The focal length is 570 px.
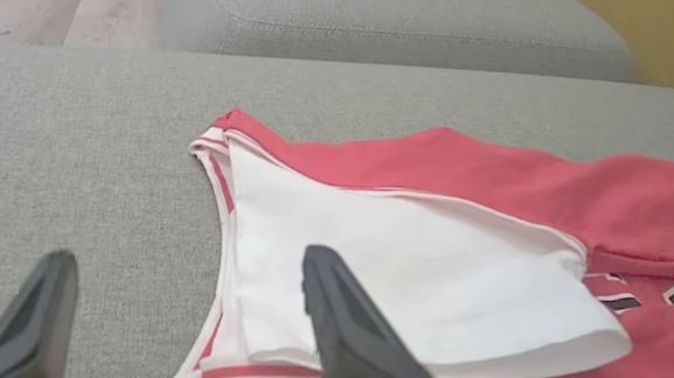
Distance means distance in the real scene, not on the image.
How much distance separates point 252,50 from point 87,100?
1.110 feet

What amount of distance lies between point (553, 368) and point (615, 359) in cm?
3.4

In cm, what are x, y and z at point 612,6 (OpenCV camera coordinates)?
(37.3, -25.5, 91.7)

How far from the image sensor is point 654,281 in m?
0.28

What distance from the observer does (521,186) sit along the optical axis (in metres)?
0.29

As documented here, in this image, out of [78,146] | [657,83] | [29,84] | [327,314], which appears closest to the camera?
[327,314]

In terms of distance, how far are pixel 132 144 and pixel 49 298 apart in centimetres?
22.5

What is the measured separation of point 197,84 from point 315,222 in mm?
176

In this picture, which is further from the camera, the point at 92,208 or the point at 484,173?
the point at 484,173

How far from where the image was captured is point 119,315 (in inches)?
7.94

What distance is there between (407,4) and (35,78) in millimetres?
487

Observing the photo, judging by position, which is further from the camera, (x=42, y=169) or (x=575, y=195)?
(x=575, y=195)

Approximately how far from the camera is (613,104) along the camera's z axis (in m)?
0.48

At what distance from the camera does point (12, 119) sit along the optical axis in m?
0.29

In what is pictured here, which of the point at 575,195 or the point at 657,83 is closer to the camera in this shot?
the point at 575,195

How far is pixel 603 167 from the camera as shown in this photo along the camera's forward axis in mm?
315

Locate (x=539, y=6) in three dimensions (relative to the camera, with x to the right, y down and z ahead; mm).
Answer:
(247, -231, 813)

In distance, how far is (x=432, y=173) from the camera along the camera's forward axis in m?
0.29

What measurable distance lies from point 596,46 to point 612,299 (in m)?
0.59

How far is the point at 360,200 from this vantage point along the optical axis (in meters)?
0.26

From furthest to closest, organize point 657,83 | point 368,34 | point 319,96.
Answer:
point 657,83 → point 368,34 → point 319,96

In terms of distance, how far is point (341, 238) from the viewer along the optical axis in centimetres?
24.3

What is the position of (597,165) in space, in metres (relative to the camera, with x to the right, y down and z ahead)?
(0.123, -0.011, 0.316)
